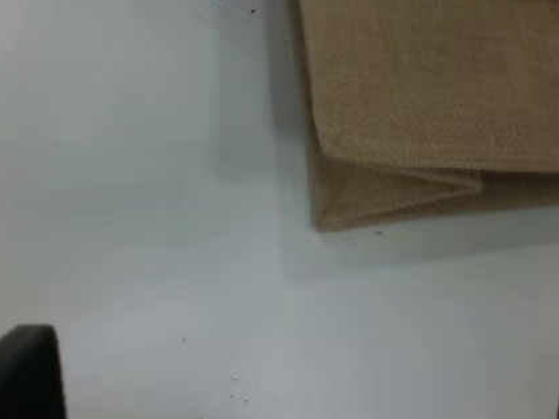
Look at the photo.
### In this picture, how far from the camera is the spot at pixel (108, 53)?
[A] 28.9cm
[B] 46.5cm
B

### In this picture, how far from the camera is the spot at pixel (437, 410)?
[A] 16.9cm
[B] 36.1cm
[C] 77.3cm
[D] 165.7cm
B

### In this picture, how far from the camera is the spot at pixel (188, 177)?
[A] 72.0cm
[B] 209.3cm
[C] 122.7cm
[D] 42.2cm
D

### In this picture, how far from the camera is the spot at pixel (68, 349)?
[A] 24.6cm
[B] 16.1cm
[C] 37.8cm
C

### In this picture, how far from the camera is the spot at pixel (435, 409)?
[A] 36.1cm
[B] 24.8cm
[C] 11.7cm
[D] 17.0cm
A

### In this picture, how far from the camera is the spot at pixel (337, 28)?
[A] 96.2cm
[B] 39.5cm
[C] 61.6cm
B

